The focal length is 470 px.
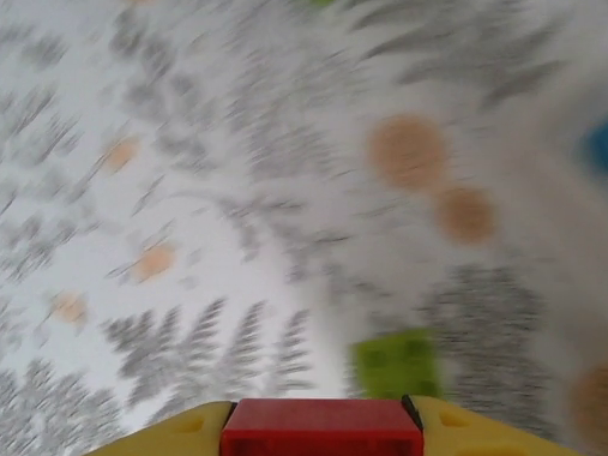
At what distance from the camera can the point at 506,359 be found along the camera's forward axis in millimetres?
200

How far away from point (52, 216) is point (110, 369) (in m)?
0.079

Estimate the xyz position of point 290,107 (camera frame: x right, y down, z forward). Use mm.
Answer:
(-7, -60, 238)

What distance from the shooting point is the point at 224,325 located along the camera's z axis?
0.208 m

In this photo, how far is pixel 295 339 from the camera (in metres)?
0.205

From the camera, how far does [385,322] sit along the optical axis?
20.6cm

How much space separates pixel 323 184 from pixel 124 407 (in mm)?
134

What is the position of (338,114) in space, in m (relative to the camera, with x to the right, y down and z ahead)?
(0.017, -0.056, 0.236)

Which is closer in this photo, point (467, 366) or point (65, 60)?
point (467, 366)

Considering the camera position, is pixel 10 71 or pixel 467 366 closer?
pixel 467 366

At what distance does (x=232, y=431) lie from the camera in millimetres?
69

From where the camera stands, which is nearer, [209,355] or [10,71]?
[209,355]

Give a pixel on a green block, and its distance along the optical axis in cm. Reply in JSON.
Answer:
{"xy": [396, 364], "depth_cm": 18.2}

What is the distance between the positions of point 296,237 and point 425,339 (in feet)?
0.242

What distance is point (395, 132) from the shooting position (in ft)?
0.762

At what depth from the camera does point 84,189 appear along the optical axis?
0.229m

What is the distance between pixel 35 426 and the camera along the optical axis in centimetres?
19.8

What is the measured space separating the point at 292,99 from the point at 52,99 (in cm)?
12.3
